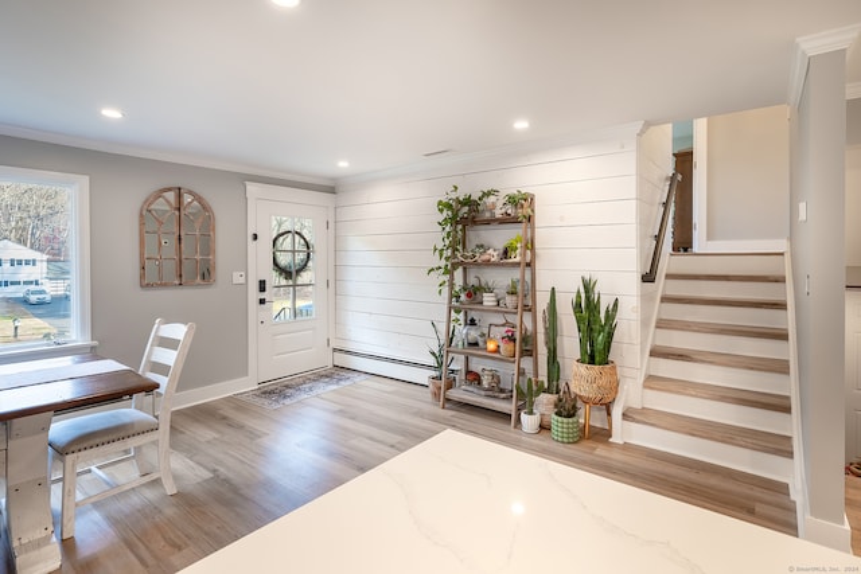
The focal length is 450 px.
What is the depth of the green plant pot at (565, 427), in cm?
326.2
